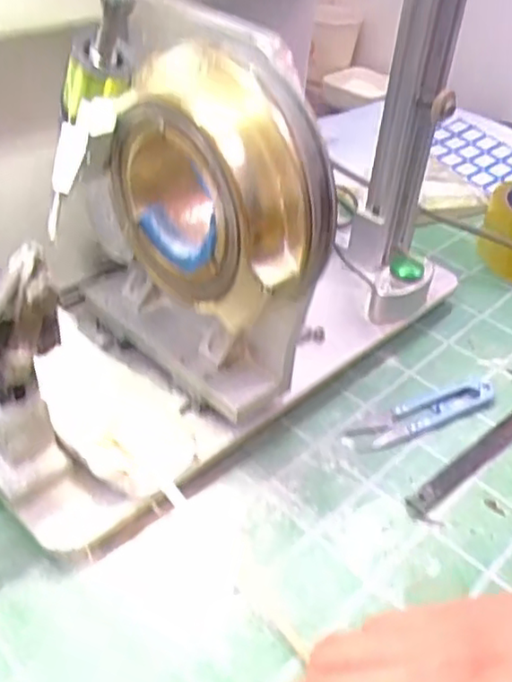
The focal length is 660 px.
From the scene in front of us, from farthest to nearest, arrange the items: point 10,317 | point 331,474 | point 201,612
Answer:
point 331,474
point 201,612
point 10,317

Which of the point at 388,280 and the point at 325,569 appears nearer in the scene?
the point at 325,569

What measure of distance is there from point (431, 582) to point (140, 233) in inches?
8.77

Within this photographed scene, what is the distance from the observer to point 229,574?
0.32 meters

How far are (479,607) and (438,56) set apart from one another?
31.9 centimetres

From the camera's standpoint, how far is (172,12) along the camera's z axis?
1.021ft

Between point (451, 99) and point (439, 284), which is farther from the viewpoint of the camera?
point (439, 284)

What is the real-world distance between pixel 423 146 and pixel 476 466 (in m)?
0.22

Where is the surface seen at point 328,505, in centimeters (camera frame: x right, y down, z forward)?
(3.9, 8.9, 35.3)

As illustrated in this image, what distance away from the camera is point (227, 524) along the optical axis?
340 mm

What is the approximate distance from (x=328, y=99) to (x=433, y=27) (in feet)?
1.34

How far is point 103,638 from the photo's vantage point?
28.9 cm

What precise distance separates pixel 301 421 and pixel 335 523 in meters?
0.08

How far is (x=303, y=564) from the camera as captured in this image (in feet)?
1.06

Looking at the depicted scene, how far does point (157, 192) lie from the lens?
1.042 ft

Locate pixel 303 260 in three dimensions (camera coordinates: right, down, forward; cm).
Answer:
(2.0, -3.4, 27.9)

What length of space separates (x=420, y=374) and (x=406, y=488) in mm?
102

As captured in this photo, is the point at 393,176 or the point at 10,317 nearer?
the point at 10,317

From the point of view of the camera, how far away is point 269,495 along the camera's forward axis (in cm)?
35.7

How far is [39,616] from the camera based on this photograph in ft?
0.97

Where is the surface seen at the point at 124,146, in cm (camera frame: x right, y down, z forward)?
(-5.9, -8.7, 30.2)

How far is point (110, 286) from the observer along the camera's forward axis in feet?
1.39

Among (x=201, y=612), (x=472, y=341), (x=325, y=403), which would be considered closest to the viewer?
(x=201, y=612)
